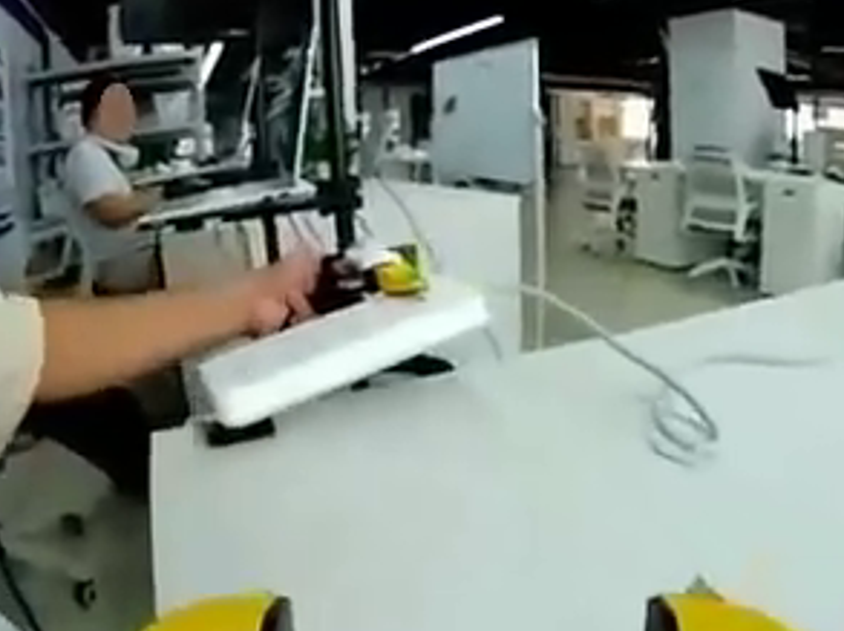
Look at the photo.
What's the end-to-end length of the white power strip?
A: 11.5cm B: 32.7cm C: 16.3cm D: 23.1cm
D
